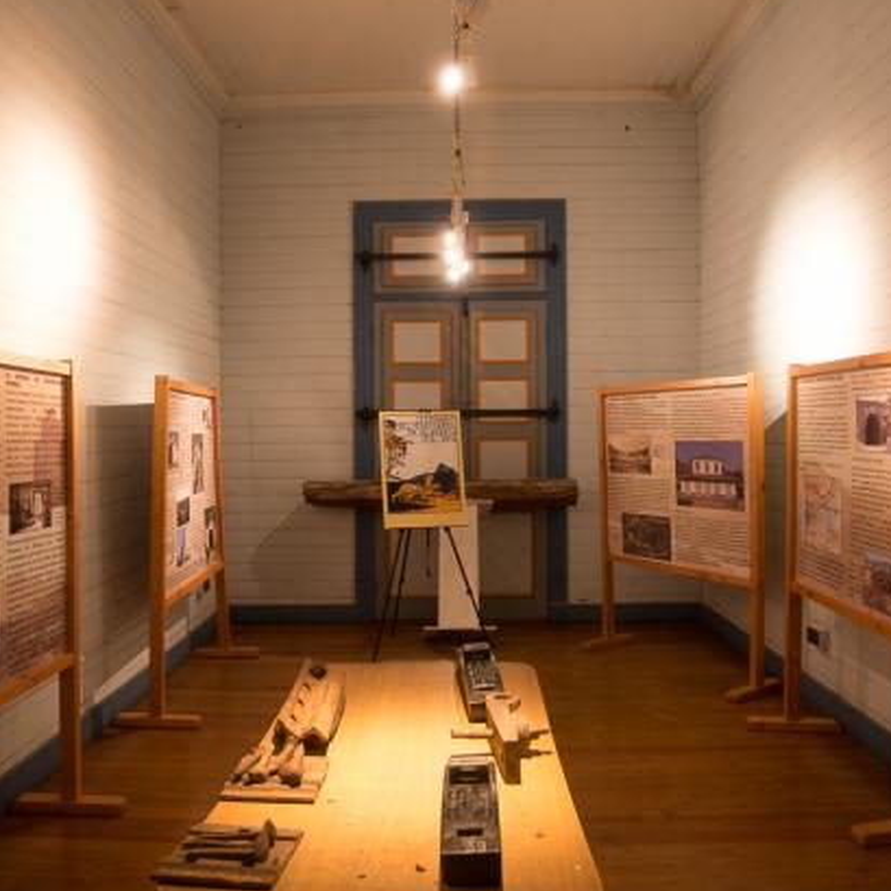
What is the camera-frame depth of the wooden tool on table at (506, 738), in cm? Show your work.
Edge pixels: (453, 728), (520, 783)
True size across the line of sight ~ 20.2 cm
Size in pixels = sqrt((520 - 453)**2 + (783 - 728)**2) = 87 px
Focal length ~ 840 px
Depth = focal length * true size / size in pixels = 840 * 20.2 / 87 = 195.0 cm
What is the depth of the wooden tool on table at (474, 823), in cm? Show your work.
Edge pixels: (471, 755), (470, 890)
True size across the line of sight ~ 24.9 cm
Size in pixels = sqrt((471 - 470)**2 + (890 - 755)**2) = 135 px
Depth = focal length * true size / size in pixels = 840 * 24.9 / 135 = 154.9 cm
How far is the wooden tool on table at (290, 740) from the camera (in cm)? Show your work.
Edge pixels: (325, 664), (235, 799)
True size across the line of sight ~ 38.4 cm
Size in pixels = sqrt((325 - 235)**2 + (799 - 664)**2) = 162 px
Depth = focal length * true size / size in pixels = 840 * 38.4 / 162 = 199.1 cm
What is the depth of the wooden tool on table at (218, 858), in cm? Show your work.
Edge pixels: (152, 879), (302, 835)
True size across the line of sight ~ 27.5 cm
Size in pixels = sqrt((302 - 152)**2 + (879 - 835)**2) = 156 px
Depth = focal length * true size / size in pixels = 840 * 27.5 / 156 = 148.1 cm
